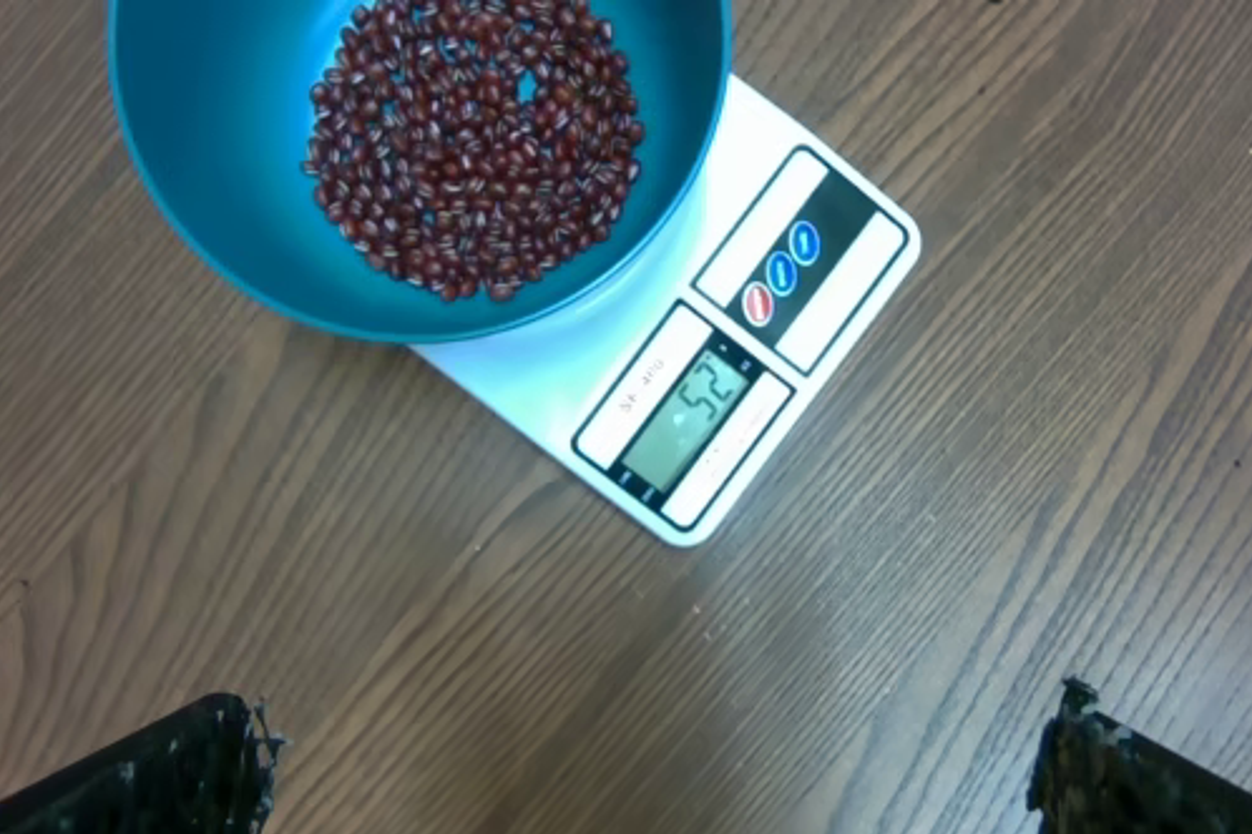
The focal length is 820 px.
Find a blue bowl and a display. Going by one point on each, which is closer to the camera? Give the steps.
Blue bowl: pixel (217, 61), depth ~ 25.2 cm
Display: pixel (702, 400), depth ~ 30.0 cm
Compare the depths: 25.2 < 30.0
Closer: blue bowl
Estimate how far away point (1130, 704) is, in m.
0.32
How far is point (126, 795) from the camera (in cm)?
7.3
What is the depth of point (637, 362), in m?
0.30
